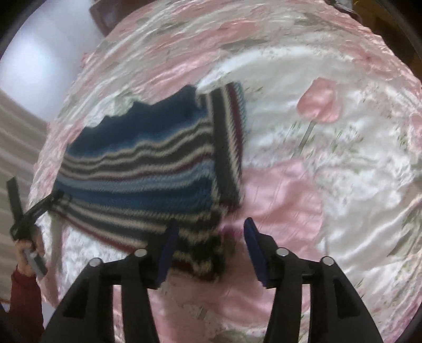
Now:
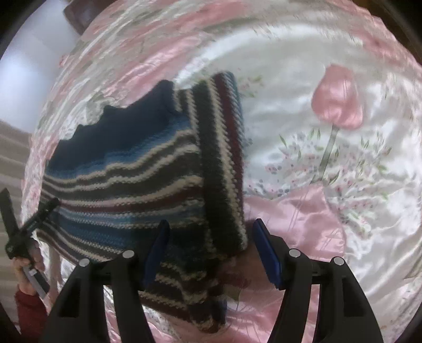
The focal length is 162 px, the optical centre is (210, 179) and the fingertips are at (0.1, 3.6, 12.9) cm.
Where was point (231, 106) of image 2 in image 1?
[238, 107]
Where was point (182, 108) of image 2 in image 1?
[202, 106]
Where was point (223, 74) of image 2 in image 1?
[234, 85]
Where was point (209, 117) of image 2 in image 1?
[221, 113]
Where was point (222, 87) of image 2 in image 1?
[233, 94]
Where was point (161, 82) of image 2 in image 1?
[186, 87]
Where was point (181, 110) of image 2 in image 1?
[201, 108]
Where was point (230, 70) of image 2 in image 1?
[240, 81]
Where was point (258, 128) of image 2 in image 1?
[255, 121]
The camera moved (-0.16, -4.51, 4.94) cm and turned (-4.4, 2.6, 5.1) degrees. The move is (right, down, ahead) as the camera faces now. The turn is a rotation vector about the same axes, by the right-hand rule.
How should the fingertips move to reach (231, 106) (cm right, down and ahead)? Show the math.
Same point in image 1: (238, 107)
Lens distortion: too large to triangulate
Estimated depth ≈ 13.5 cm
Right of the camera ≈ 1.9 cm
Down from the camera ≈ -6.7 cm
From the fingertips = (right, down, depth) - fingertips = (1.9, -6.7, 13.5) - (0.1, 3.6, 12.9) = (1.8, -10.3, 0.6) cm
Between the fingers? no
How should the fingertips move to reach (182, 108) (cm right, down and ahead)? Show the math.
Same point in image 1: (202, 106)
Lens distortion: too large to triangulate
Estimated depth ≈ 15.9 cm
Right of the camera ≈ -3.0 cm
Down from the camera ≈ -7.6 cm
From the fingertips = (right, down, depth) - fingertips = (-3.0, -7.6, 15.9) - (0.1, 3.6, 12.9) = (-3.1, -11.2, 3.0) cm
Between the fingers? no
